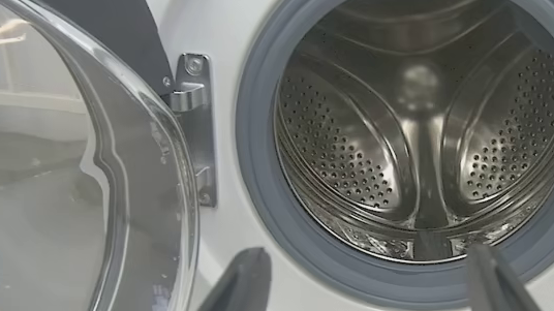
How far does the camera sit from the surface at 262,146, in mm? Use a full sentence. The depth of the surface at 262,146 is 461 mm.
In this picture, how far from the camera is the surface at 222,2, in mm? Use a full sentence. From where the picture was taken, the surface at 222,2 is about 426 mm away.
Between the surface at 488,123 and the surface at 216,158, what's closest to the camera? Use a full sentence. From the camera's viewpoint, the closer of the surface at 488,123 and the surface at 216,158 is the surface at 216,158.
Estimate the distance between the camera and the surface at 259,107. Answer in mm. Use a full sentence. The surface at 259,107 lies at roughly 448 mm from the camera.
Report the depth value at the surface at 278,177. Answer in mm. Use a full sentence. The distance between the lens and the surface at 278,177 is 487 mm.
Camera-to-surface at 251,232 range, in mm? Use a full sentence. The range from the camera to the surface at 251,232 is 493 mm.
